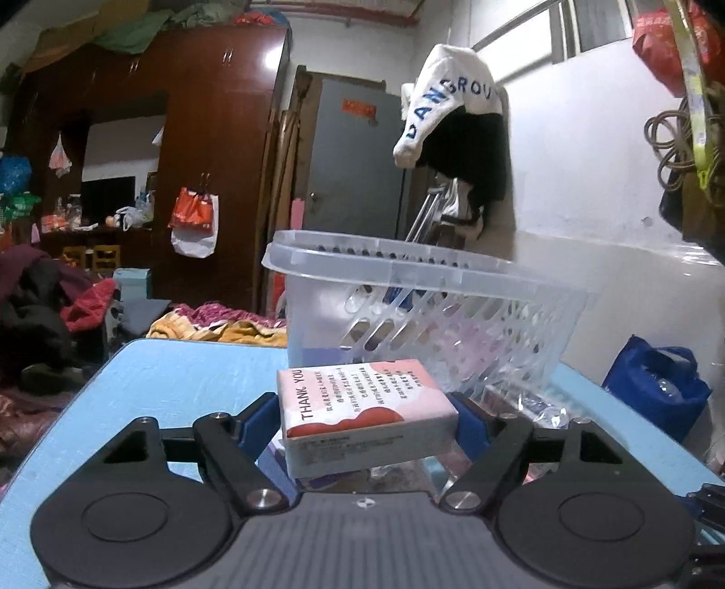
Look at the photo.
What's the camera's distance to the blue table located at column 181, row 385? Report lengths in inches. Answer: 10.5
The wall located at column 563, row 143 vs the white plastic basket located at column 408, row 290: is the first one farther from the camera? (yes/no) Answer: Yes
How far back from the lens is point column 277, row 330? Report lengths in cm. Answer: 115.8
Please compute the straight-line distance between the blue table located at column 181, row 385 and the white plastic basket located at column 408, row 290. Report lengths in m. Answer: 0.211
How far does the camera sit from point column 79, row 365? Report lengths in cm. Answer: 61.1
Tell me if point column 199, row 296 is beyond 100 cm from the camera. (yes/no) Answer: Yes
